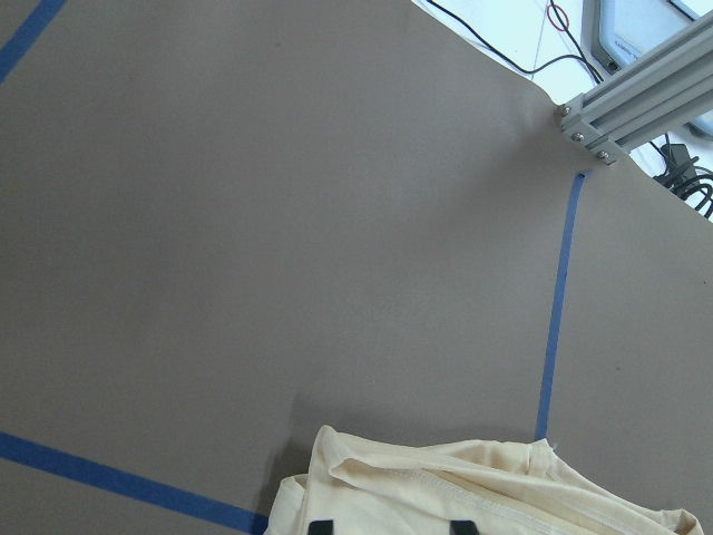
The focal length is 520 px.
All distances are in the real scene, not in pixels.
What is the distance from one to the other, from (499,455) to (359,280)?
149 millimetres

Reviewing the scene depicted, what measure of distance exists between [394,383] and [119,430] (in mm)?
158

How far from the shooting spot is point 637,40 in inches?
29.22

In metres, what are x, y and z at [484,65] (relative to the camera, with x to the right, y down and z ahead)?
(0.110, -0.178, 0.448)

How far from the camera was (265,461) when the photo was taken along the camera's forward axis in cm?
27.7

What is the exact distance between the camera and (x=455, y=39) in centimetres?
44.0

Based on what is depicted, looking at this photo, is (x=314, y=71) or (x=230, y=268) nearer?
(x=230, y=268)

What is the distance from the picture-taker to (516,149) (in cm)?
43.8

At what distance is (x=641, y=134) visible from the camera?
446 millimetres

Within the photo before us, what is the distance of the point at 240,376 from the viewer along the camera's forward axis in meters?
0.284

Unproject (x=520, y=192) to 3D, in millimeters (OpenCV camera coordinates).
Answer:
(135, -65, 427)

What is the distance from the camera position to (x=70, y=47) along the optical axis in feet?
0.952

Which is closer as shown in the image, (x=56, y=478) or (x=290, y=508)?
(x=56, y=478)

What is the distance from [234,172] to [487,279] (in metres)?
0.196

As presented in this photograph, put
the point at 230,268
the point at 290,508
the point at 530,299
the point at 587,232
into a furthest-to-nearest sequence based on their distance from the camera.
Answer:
1. the point at 587,232
2. the point at 530,299
3. the point at 230,268
4. the point at 290,508

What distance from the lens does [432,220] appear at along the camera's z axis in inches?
14.81

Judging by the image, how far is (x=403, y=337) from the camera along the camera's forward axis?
0.338 m

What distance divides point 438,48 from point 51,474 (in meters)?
0.394

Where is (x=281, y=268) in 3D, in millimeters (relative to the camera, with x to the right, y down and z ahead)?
(-46, -1, 312)

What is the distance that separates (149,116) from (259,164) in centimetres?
6.7

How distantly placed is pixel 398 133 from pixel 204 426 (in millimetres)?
242

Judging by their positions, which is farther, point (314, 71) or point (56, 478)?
point (314, 71)

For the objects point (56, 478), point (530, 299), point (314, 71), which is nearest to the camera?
point (56, 478)
